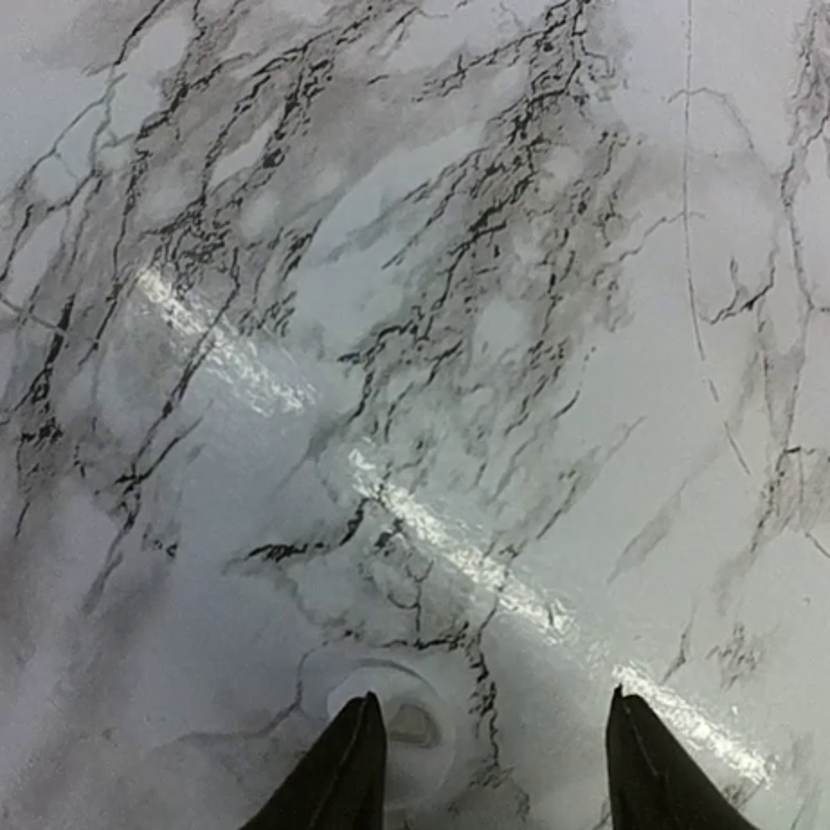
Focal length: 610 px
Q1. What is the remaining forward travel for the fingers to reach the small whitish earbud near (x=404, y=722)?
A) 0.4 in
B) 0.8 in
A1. A)

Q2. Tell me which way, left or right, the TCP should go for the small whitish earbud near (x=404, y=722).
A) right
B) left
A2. B)

